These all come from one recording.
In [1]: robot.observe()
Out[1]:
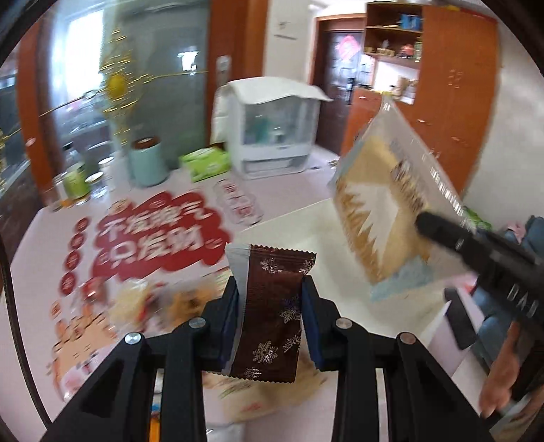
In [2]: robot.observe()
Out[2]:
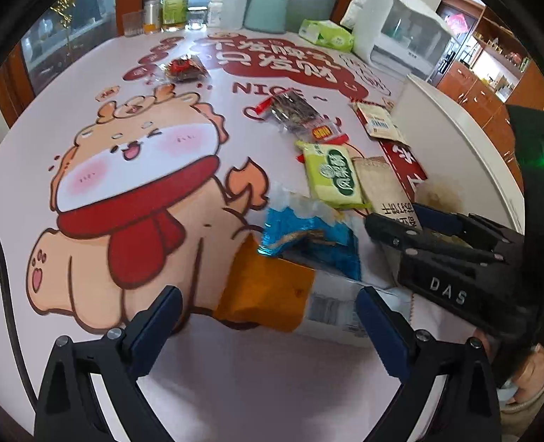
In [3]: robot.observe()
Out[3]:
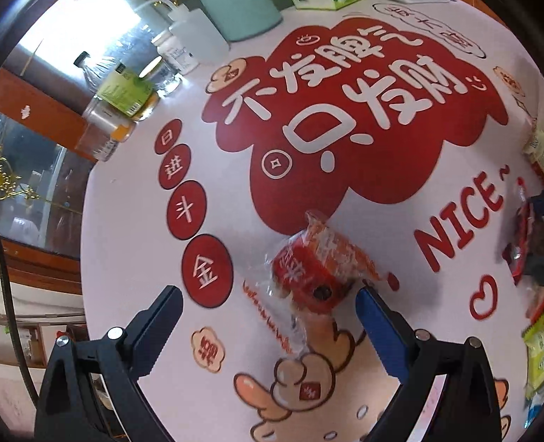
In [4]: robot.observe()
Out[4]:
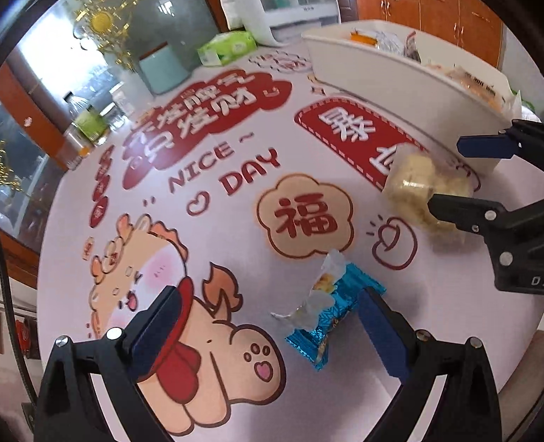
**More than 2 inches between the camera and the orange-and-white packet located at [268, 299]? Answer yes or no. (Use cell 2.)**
yes

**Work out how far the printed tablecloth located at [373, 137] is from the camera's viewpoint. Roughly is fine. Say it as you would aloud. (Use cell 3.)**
six inches

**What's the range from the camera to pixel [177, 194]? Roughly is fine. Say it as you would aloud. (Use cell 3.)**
eight inches

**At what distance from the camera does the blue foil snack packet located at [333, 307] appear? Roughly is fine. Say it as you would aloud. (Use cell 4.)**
five inches

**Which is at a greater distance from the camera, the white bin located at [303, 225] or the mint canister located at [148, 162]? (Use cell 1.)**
the mint canister

